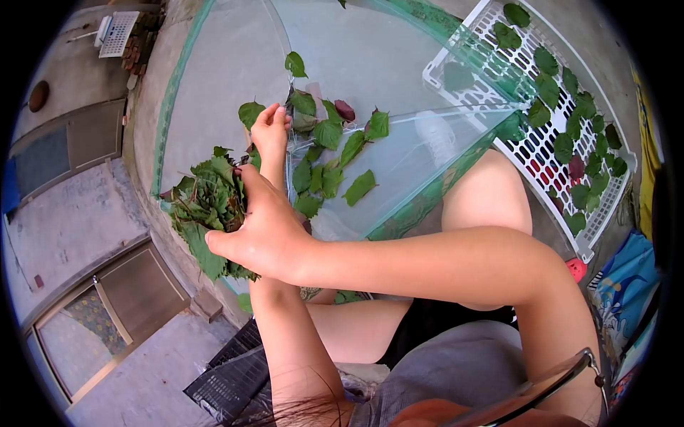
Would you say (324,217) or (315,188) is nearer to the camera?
(324,217)

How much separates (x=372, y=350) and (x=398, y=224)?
37.8 cm

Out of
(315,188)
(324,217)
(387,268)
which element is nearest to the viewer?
(387,268)

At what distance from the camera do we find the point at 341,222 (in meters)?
0.337

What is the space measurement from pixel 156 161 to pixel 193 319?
175.3 cm

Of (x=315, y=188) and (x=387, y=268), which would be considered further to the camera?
(x=315, y=188)

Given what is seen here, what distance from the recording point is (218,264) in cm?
20.1

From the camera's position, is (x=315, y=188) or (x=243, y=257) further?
(x=315, y=188)

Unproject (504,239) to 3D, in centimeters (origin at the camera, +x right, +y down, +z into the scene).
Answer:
(13.8, 1.8, 14.2)

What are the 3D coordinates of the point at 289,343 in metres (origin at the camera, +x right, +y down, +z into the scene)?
(-0.064, 0.167, 0.249)

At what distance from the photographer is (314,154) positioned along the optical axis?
45.7 centimetres

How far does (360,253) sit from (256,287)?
211 mm

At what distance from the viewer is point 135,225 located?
5.291 ft

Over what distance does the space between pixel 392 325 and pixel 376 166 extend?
37.7 cm

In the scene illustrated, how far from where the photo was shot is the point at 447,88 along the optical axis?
0.371 metres

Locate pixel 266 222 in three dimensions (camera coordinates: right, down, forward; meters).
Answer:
(-0.058, 0.004, 0.171)

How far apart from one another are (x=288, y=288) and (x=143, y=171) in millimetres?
2448

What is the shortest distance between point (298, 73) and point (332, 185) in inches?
9.93

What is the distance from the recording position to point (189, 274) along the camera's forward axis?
5.746 feet

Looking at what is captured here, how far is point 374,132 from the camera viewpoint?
1.128 ft

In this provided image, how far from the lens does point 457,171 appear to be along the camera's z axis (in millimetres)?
191

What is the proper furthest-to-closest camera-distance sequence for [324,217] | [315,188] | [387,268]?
[315,188]
[324,217]
[387,268]

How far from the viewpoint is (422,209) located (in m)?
0.228
